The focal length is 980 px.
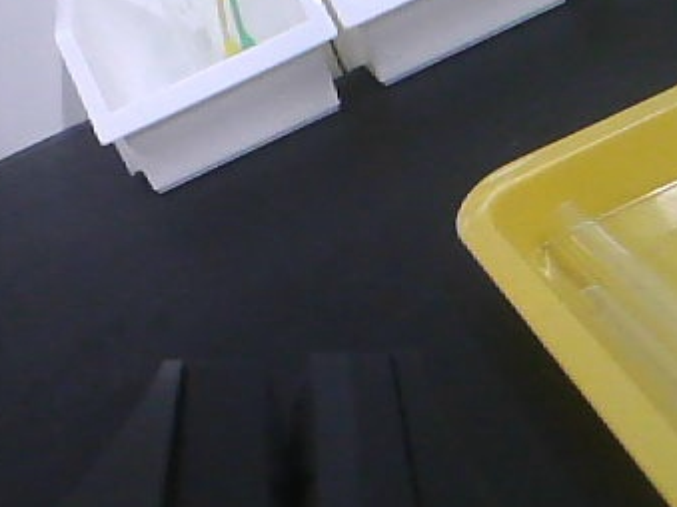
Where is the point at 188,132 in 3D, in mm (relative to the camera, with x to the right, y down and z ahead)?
(-90, -73, 587)

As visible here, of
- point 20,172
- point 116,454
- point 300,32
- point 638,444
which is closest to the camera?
point 116,454

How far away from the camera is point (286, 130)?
610 mm

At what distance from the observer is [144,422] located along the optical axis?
0.10m

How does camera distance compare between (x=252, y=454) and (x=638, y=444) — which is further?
(x=638, y=444)

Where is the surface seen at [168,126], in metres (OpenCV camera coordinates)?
(-0.101, -0.076, 0.579)

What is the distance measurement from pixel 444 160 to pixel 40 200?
310 millimetres

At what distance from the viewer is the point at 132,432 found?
97mm

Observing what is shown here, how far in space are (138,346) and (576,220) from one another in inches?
8.37

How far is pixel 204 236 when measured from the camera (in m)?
0.55

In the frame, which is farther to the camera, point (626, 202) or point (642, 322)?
point (626, 202)

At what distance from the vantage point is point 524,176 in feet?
1.34

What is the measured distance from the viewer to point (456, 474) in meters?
0.09

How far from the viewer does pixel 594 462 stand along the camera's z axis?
0.32 metres

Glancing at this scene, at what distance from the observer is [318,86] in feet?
1.95

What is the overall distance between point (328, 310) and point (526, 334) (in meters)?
0.10

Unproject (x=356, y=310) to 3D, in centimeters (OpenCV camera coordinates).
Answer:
(0.8, 2.5, 43.5)

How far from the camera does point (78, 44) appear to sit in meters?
0.57

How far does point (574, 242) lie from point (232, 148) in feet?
0.85

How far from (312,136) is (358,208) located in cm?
10.6

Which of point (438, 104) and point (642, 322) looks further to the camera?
point (438, 104)

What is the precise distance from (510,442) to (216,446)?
0.25 meters

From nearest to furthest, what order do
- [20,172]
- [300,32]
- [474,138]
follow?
[474,138] → [300,32] → [20,172]
